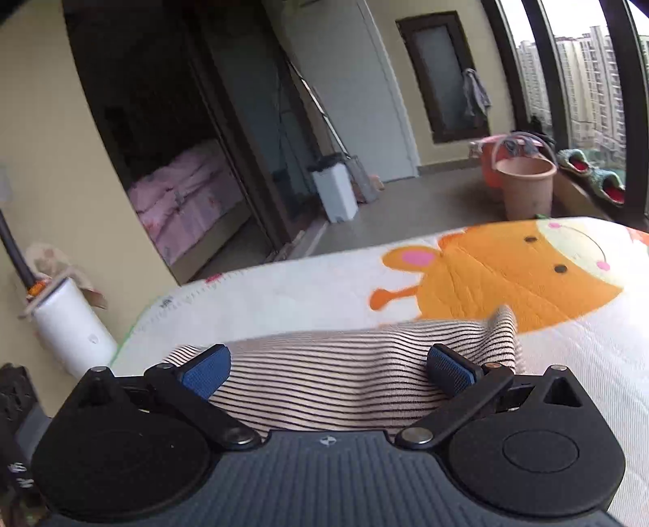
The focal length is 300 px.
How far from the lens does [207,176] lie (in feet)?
5.90

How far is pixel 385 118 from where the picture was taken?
1890mm

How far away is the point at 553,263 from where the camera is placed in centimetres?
23.5

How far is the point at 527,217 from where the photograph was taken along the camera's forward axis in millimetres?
1103

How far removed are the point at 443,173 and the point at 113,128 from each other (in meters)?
2.30

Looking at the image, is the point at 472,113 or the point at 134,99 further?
the point at 472,113

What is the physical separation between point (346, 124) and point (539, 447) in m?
2.23

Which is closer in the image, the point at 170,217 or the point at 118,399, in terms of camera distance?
the point at 118,399

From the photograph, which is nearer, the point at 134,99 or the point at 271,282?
the point at 271,282

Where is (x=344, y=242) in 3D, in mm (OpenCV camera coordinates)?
(88, -180, 1626)

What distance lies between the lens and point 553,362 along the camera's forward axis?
167mm

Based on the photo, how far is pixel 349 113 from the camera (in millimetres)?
1920

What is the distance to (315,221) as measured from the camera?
191.0cm

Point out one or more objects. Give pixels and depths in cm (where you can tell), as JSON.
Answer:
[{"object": "orange cartoon animal", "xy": [527, 276], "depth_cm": 24.0}, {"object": "white bin", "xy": [335, 191], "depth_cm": 172.5}, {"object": "white cylinder", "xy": [69, 328]}]

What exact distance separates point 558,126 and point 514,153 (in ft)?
1.06

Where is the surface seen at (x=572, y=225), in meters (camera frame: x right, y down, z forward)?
(0.297, -0.061, 0.275)

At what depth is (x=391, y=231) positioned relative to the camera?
154.7cm

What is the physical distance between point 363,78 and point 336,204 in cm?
94.6
